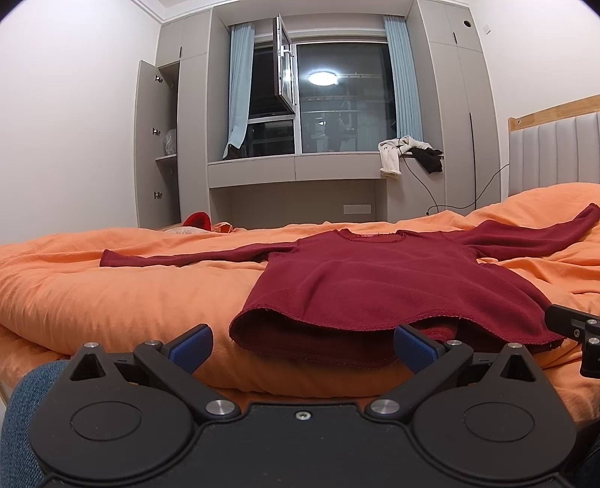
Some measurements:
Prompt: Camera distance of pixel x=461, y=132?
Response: 180 cm

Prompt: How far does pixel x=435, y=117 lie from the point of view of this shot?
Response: 188 cm

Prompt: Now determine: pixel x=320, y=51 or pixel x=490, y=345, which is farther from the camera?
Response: Pixel x=320, y=51

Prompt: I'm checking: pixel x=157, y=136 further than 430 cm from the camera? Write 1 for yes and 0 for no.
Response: 0

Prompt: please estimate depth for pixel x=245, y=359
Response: 25 cm

